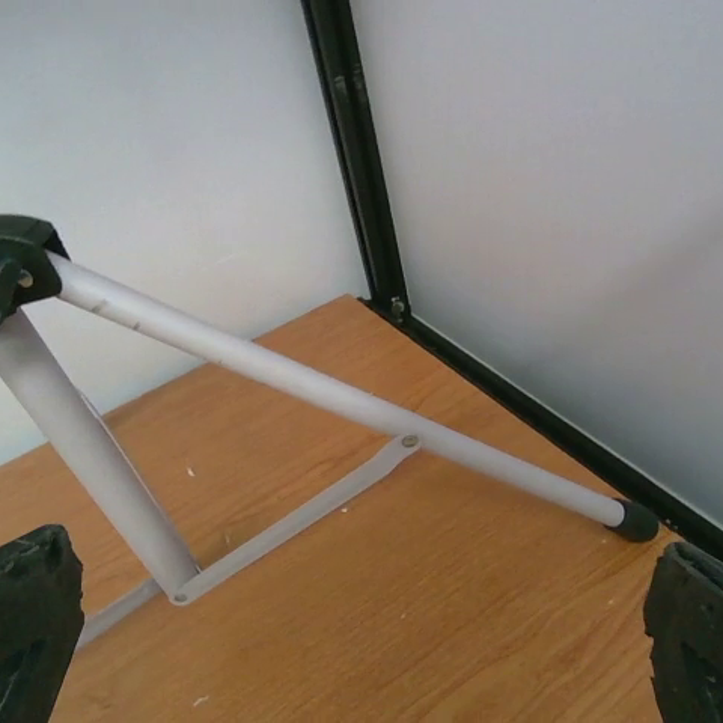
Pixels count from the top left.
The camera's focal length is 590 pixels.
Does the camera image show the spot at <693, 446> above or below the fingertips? Above
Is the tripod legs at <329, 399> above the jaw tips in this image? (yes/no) Yes
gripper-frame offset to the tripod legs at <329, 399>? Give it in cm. 1.4 centimetres to the left / 4.8 centimetres down / 12.7 centimetres forward
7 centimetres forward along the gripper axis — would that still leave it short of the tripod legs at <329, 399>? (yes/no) Yes
